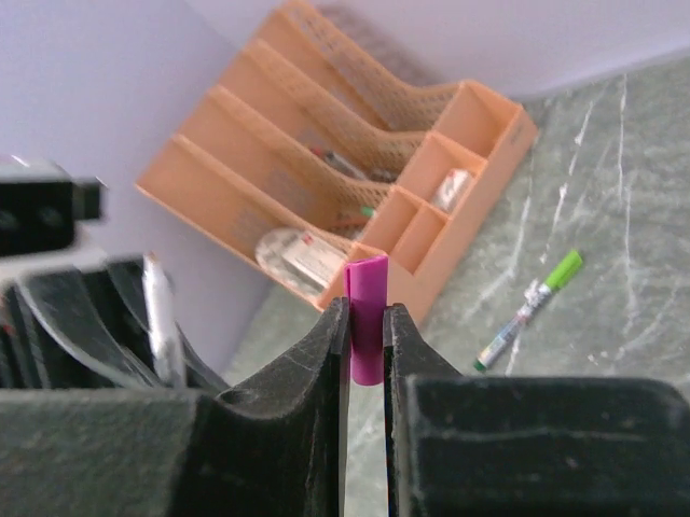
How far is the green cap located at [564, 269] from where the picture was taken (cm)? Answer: 40.6
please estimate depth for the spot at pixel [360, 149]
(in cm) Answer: 71.6
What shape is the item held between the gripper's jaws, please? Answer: It is roughly cylindrical, like a short tube.
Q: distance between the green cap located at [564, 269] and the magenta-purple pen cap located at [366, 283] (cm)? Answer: 32.4
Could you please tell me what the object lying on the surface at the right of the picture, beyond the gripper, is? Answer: It appears to be a marker pen.
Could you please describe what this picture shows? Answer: A dark gripper holds a small magenta object above a grey marbled surface, with a green-and-white marker lying nearby and an orange-toned desk organizer behind it.
